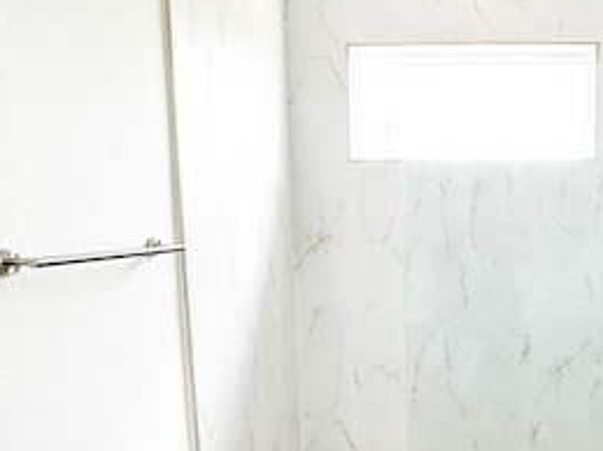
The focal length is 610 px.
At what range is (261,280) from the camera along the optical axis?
254 cm

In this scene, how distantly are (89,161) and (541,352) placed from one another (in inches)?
67.9

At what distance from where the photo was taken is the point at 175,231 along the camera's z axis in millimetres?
1851

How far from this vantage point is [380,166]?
2845 mm

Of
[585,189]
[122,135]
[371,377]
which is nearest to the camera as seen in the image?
[122,135]

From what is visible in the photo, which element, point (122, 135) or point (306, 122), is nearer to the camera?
point (122, 135)

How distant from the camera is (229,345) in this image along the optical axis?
7.14 ft

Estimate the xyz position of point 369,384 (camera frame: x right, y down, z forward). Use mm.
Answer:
(334, 770, 2857)

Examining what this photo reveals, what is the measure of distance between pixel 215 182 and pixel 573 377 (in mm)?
1559

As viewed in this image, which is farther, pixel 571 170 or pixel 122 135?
pixel 571 170

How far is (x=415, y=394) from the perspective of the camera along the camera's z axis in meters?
2.44

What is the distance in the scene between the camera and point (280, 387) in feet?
8.83

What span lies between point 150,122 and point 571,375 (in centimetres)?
177

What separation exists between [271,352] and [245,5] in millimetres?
1320

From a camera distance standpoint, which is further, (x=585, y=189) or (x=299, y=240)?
(x=299, y=240)

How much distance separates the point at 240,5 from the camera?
7.90ft

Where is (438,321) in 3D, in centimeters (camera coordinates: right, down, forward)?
(57, 40, 241)

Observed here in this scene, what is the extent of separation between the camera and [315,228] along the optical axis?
9.58ft

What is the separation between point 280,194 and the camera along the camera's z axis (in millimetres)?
2779

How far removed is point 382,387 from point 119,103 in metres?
1.78

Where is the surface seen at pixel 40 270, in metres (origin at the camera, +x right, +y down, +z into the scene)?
(-0.46, 0.10, 1.32)

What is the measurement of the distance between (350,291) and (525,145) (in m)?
1.06

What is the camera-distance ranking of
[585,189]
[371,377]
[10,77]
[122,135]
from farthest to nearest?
[371,377] > [585,189] > [122,135] > [10,77]
